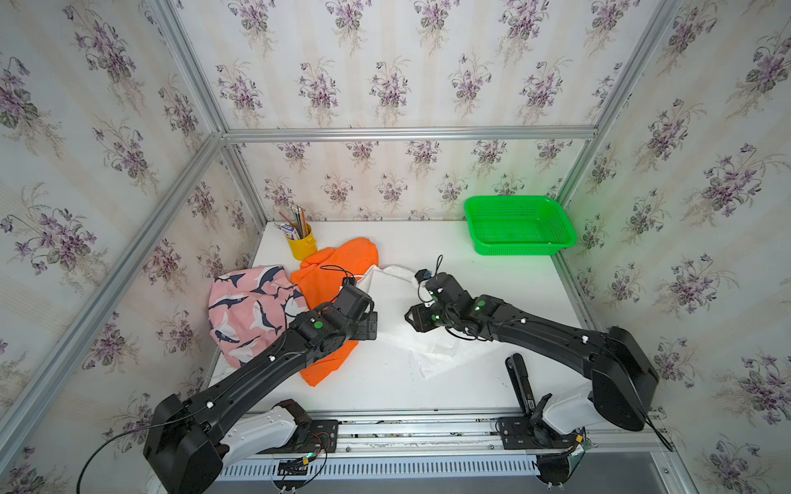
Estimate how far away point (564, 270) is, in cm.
111.4
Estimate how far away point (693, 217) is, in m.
0.702
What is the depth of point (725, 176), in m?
0.638
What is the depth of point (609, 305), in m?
0.958
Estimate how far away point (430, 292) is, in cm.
65.3
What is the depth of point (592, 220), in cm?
104.0
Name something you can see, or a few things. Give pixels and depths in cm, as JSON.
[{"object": "green plastic basket", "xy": [499, 226], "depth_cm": 122.7}]
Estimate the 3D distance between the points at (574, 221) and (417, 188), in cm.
59.8
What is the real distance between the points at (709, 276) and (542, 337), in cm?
48.6
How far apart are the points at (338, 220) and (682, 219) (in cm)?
107.4
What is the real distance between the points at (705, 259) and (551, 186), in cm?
56.5
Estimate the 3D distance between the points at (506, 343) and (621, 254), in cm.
59.6
